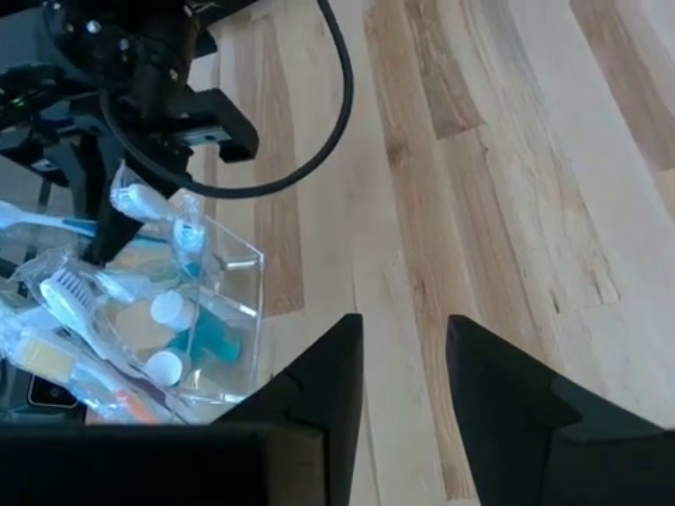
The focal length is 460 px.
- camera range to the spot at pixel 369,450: 30 cm.
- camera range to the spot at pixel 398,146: 39 cm.
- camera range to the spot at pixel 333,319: 35 cm.
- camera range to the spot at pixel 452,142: 37 cm.
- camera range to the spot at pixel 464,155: 36 cm.
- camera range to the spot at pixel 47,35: 25 cm.
